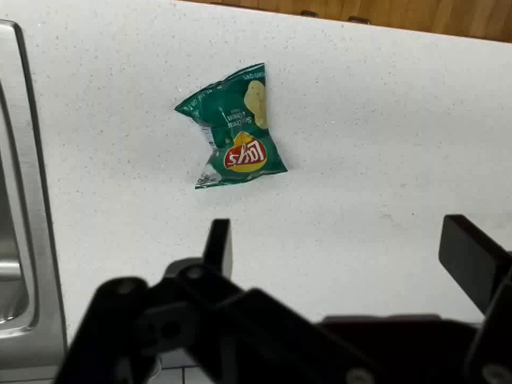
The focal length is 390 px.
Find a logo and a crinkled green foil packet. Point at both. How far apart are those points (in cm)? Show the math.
Logo: pixel (246, 155), depth ≈ 48.5 cm
Crinkled green foil packet: pixel (224, 107), depth ≈ 46.8 cm
Gap across the image ≈ 6.2 cm
Depth gap = 48.5 - 46.8 = 1.7 cm
Total distance = sqrt(gap across the image^2 + depth gap^2) = sqrt(6.2^2 + 1.7^2) = 6.4 cm
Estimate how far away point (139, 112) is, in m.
0.50
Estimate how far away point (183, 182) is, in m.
0.56
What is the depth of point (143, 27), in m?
0.46
